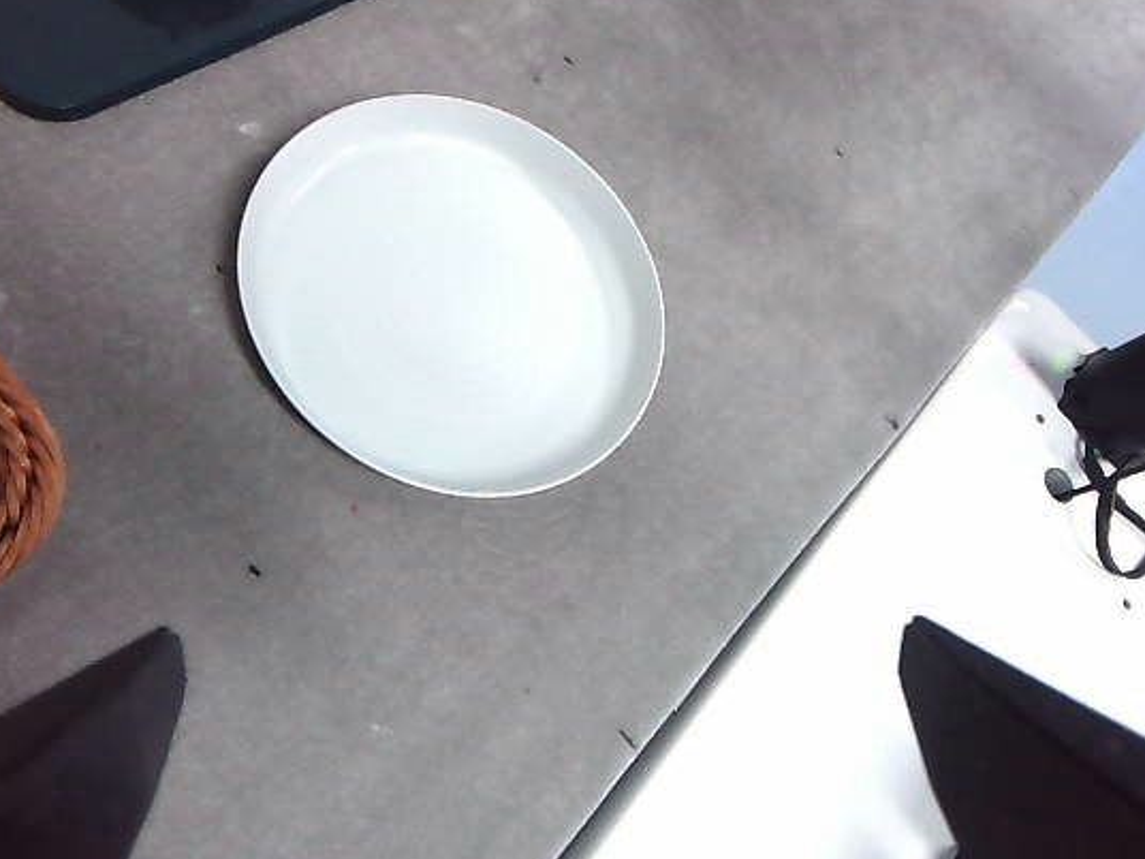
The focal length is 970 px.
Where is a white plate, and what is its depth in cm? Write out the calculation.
Position in the image: (451, 295)
Edges: (266, 172), (638, 420)
Apparent span = √((638 − 266)² + (420 − 172)²) = 447 px
Real span ≈ 18.8 cm
Distance from the camera = focal length × real span ÷ apparent span = 970 × 18.8 ÷ 447 = 40.8 cm
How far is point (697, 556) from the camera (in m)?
0.429
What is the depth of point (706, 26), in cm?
54.9
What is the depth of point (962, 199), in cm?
58.0
